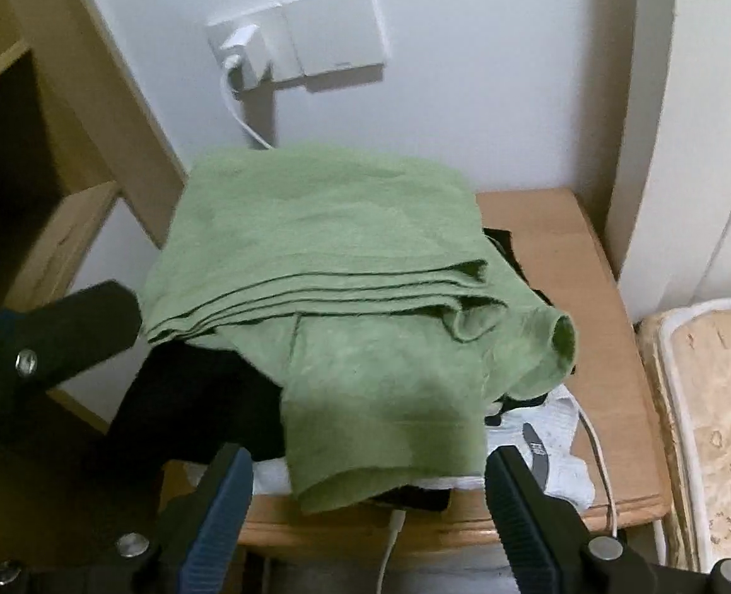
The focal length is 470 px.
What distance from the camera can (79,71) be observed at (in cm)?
42.3

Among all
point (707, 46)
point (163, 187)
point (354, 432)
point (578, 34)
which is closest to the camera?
point (354, 432)

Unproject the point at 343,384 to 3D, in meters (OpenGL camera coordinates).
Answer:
(-0.009, -0.036, -0.190)

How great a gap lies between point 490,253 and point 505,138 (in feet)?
1.094

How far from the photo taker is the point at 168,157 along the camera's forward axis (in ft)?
1.750

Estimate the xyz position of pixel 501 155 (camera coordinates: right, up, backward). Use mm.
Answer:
(156, 167, -514)

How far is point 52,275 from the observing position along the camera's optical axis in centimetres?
45.5

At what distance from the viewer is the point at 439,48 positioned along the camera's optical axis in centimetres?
42.1

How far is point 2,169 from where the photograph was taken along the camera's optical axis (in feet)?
1.707

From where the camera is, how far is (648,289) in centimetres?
47.8

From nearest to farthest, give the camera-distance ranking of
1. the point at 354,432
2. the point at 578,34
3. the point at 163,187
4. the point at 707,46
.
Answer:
the point at 354,432 < the point at 707,46 < the point at 578,34 < the point at 163,187

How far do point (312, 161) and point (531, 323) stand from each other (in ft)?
0.605

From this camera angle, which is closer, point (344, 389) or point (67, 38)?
point (344, 389)

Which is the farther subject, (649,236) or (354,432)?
(649,236)

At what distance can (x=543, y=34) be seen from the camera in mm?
388

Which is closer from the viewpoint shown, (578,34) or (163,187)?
(578,34)

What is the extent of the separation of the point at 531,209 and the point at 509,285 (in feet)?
1.135

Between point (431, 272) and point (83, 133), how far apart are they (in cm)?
51.9

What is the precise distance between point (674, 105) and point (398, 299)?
1.023 ft

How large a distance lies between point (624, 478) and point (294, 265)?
300 millimetres

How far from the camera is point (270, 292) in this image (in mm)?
223

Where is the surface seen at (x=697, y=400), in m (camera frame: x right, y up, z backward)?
(0.353, -0.103, -0.397)

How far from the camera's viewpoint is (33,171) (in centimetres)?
53.1
